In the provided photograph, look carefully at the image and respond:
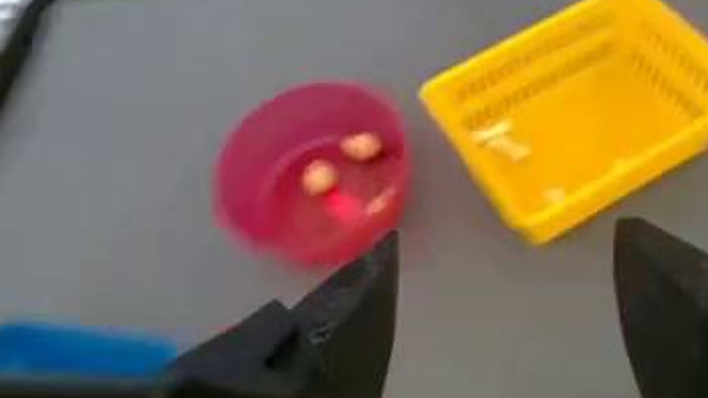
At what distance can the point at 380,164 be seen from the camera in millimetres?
418

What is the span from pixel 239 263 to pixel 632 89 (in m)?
0.269

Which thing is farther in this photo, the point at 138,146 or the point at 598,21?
the point at 138,146

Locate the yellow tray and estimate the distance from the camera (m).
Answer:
[585,130], 0.390 m

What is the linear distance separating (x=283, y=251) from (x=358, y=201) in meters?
0.055

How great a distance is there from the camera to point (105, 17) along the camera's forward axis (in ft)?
1.888

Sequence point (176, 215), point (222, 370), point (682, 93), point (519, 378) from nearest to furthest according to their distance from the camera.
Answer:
1. point (222, 370)
2. point (519, 378)
3. point (682, 93)
4. point (176, 215)

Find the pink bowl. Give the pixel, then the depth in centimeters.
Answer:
[303, 170], 43.2 centimeters

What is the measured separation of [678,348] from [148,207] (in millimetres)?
417

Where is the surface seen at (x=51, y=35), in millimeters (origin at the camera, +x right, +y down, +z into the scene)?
(-255, -140, 582)

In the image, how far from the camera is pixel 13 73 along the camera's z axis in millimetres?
559

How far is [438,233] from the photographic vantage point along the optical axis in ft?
1.266

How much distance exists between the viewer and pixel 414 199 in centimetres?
40.3

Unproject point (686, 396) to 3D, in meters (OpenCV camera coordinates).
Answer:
(0.041, 0.024, 0.077)

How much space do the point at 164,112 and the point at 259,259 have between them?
0.514 ft

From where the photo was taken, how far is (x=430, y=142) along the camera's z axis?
1.379 feet

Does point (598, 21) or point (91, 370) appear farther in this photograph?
point (598, 21)

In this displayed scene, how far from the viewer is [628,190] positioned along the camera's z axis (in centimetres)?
35.5

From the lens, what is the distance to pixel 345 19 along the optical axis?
49.9 cm
